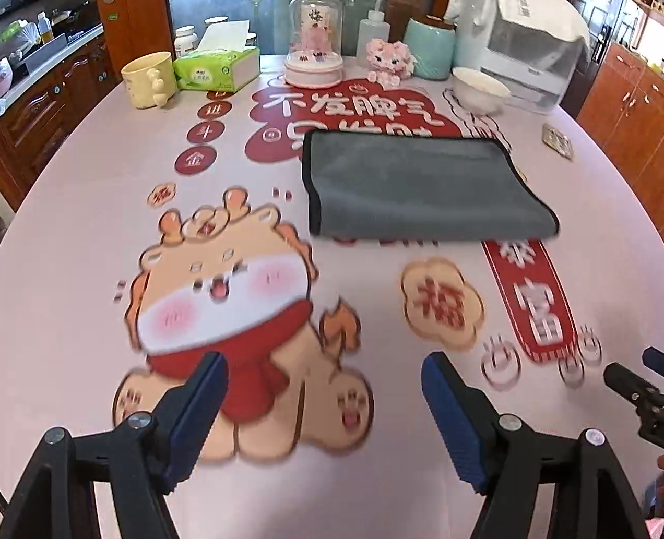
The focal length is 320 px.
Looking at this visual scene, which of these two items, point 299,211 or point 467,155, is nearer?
point 299,211

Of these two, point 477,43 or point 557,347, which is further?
point 477,43

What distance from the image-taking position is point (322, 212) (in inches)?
11.18

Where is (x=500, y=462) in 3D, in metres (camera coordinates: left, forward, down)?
(-0.043, 0.062, 0.048)

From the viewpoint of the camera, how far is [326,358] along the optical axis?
0.245m

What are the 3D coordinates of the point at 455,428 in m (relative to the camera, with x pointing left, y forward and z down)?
(-0.037, 0.082, 0.047)

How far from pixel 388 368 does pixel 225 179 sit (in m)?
0.271

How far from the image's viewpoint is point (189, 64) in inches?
17.32

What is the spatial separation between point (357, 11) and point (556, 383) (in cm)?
74.0

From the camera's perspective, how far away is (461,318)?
273 millimetres

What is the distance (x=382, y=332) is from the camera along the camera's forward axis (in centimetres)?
26.1

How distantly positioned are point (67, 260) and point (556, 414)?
1.744 ft

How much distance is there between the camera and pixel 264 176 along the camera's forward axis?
0.356 m

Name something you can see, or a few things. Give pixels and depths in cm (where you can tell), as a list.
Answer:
- squeeze bottle [373, 27]: 50.2 cm
- white bowl [480, 90]
- teal cup [430, 48]: 51.3 cm
- yellow mug [149, 80]: 39.6 cm
- glass dome [316, 40]
- tissue box [216, 69]: 43.8 cm

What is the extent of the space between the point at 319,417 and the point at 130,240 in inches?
10.18

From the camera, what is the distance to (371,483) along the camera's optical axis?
0.633 feet

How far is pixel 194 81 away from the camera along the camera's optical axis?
0.465 meters

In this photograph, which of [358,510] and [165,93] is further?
[165,93]
